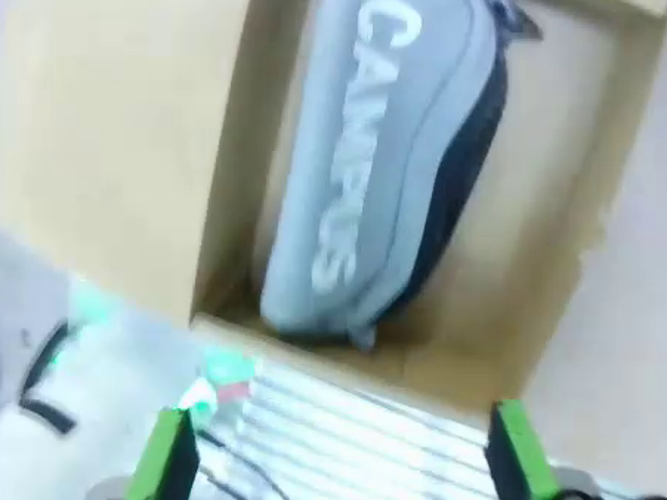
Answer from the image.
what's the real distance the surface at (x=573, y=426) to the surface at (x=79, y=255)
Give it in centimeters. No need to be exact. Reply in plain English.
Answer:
Straight-line distance, the surface at (x=573, y=426) to the surface at (x=79, y=255): 35 cm.
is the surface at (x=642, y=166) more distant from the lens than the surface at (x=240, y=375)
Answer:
No.
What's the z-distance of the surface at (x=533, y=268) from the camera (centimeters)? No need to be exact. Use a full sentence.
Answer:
Seen from the camera, the surface at (x=533, y=268) lies at a depth of 31 cm.
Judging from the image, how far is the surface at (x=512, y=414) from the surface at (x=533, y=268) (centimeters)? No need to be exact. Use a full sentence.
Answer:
The surface at (x=533, y=268) lies at a distance from the surface at (x=512, y=414) of about 20 cm.
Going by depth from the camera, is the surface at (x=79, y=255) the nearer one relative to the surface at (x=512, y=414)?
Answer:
No.
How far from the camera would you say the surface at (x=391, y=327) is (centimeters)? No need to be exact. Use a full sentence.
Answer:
Looking through the camera, the surface at (x=391, y=327) is about 34 cm away.
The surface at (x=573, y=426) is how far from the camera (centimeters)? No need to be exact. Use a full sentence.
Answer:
The surface at (x=573, y=426) has a depth from the camera of 34 cm.
